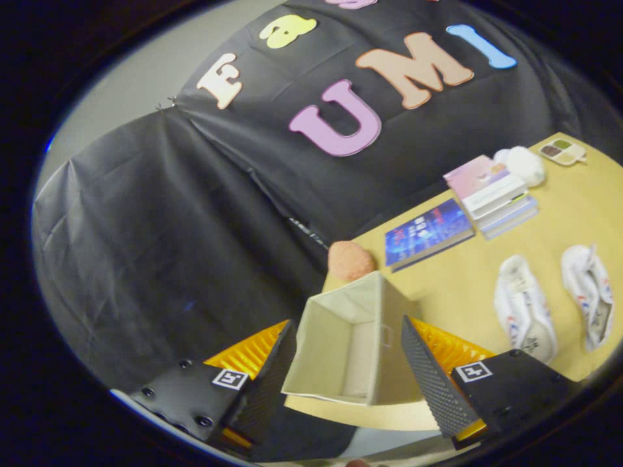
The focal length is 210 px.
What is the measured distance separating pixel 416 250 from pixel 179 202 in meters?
0.91

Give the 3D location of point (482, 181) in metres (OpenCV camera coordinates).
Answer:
(0.443, -0.168, 0.416)

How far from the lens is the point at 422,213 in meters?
0.62

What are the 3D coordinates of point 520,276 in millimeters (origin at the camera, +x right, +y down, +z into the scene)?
(316, 75, 202)

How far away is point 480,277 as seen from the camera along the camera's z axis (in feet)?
1.12

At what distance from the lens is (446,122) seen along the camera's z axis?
55.9 centimetres

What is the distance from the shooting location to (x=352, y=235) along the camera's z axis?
1044 mm

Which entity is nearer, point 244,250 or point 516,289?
point 516,289

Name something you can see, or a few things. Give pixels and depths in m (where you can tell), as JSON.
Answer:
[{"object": "beige fabric storage box", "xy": [346, 344], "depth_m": 0.458}, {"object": "wooden table", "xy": [589, 213]}, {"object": "blue book", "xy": [427, 234], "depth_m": 0.531}, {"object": "small paint palette", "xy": [562, 152]}, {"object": "pinkish-orange sponge-like ball", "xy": [350, 260], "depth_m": 0.647}]

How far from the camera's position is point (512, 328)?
0.17m

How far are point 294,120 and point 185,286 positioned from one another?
2.779 feet

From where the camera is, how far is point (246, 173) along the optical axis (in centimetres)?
97.6

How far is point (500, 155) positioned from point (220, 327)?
47.09 inches

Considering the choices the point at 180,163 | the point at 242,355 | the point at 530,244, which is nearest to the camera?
the point at 242,355

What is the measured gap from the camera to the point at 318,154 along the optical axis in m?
0.83

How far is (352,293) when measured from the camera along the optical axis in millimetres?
411

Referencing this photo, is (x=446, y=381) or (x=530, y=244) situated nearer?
(x=446, y=381)

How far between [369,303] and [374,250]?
0.35 m
